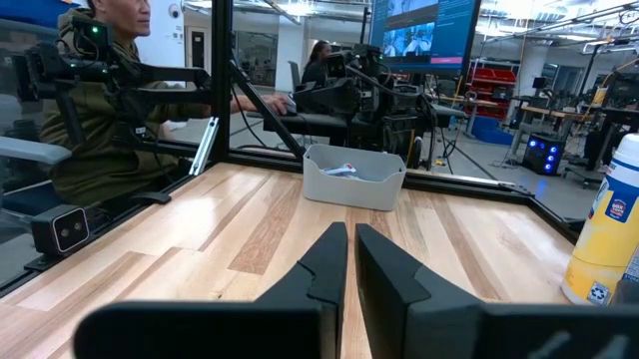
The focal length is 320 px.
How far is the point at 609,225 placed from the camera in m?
0.36

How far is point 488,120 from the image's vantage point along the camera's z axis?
4.69 meters

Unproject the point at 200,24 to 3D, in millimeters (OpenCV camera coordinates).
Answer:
(-1461, -1908, 3927)

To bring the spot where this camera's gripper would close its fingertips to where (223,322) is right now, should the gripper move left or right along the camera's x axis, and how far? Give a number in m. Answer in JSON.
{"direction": "left", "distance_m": 0.021}

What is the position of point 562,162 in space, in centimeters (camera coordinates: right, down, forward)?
(285.1, -22.2, 377.7)

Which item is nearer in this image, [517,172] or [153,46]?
[153,46]

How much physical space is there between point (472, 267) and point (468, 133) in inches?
197.05

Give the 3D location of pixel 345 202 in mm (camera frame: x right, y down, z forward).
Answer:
(49, 42, 614)

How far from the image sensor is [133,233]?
0.45 m

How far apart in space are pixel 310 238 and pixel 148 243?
22.1 cm

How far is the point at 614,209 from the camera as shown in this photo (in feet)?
1.17

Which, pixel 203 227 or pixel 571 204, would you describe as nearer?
pixel 203 227

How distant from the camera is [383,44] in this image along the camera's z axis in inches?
55.30

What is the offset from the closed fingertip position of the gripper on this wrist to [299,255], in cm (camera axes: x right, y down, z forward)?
(-3.9, 8.3, 33.0)

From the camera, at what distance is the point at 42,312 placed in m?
0.30

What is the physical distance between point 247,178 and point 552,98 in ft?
14.45

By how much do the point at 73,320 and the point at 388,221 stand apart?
1.475 ft

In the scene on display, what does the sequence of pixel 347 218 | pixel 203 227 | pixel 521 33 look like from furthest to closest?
pixel 521 33
pixel 347 218
pixel 203 227

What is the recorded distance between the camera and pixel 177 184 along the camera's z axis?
2.078ft

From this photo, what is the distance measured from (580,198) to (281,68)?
3729 millimetres

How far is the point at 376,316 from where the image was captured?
0.254ft

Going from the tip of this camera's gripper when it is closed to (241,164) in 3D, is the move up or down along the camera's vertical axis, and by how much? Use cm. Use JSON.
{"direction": "up", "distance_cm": 6.0}

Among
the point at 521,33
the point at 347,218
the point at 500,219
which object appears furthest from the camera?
the point at 521,33

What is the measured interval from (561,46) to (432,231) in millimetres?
5461

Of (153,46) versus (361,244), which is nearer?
(361,244)

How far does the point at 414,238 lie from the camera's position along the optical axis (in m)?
0.52

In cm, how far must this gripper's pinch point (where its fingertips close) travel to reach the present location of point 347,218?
46.4
